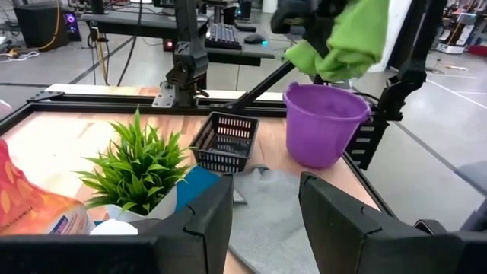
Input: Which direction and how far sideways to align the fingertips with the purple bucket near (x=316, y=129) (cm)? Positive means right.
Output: 11.3
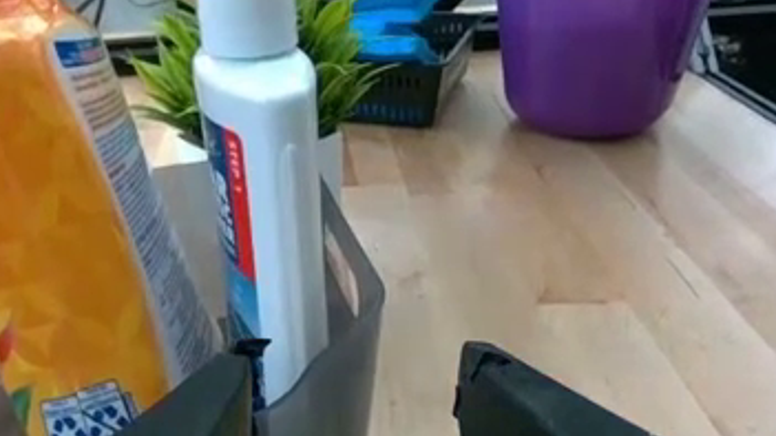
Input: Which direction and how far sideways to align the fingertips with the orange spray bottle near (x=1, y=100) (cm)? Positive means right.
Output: -8.8
